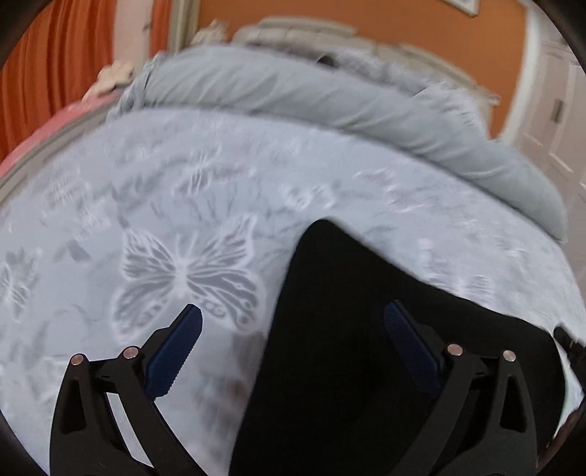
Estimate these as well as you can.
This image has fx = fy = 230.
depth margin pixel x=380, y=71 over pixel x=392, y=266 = 51 cm
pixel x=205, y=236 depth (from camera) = 21 cm
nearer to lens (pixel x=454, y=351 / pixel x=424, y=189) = Pixel x=454, y=351
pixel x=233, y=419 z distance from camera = 11 cm
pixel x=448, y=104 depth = 66 cm
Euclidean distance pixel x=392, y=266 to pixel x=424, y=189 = 24 cm
